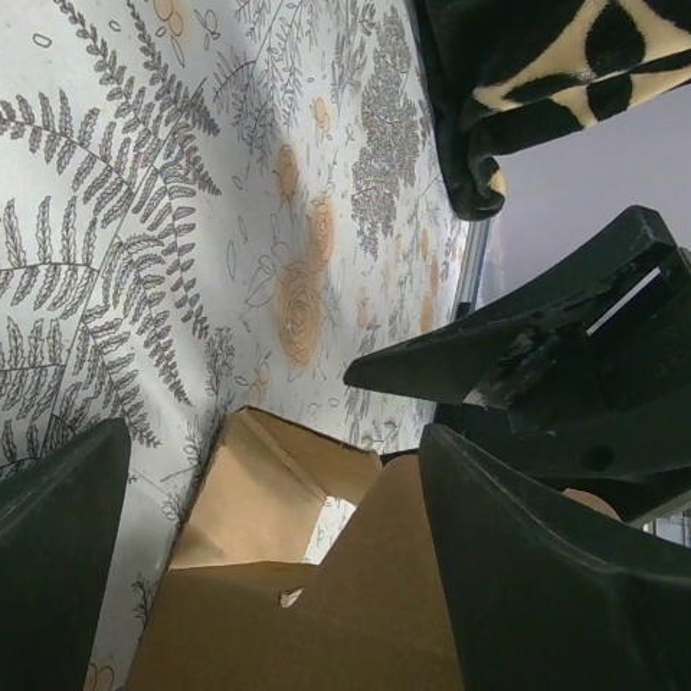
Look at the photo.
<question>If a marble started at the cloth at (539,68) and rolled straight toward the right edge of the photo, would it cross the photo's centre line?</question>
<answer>no</answer>
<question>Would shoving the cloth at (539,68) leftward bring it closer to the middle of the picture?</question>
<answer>yes</answer>
